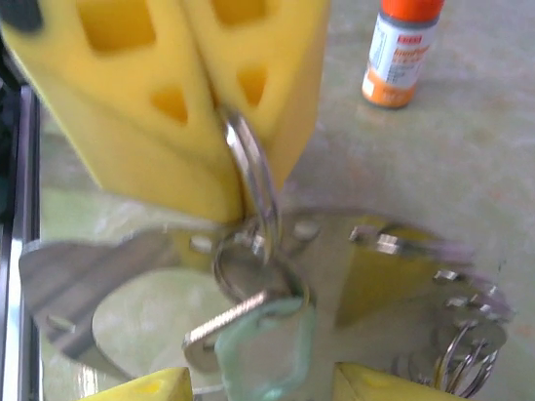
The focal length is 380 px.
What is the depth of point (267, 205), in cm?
6.0
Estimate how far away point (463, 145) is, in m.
0.358
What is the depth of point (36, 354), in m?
0.255
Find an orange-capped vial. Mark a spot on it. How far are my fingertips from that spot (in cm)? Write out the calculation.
Where the fingertips would meet: at (262, 383), depth ≈ 9.3 cm
Orange-capped vial: at (402, 39), depth ≈ 33.0 cm
Forward = object depth - fingertip depth = 33.0 - 9.3 = 23.7 cm
Right of the fingertips ≈ 12.8 cm
Down from the fingertips ≈ -20.8 cm
Total distance = sqrt(forward^2 + right^2 + down^2) = sqrt(23.7^2 + 12.8^2 + (-20.8)^2) = 34.0 cm
